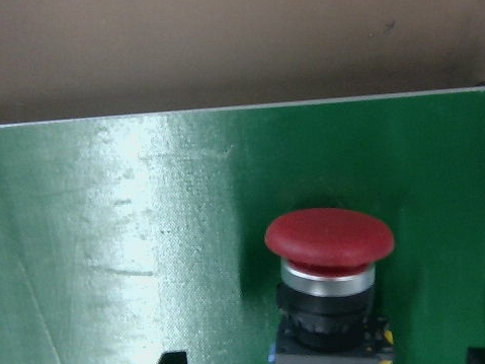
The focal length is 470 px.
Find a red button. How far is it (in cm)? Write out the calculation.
Pixel: (322, 239)
Opposite edges: (265, 240), (394, 240)
Apparent span = 394 - 265 = 129 px
True span ~ 4.2 cm
Distance = focal length * true span / apparent span = 470 * 4.2 / 129 = 15.3 cm
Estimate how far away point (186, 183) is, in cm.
16.7
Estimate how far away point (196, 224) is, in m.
0.170
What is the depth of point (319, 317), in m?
0.149
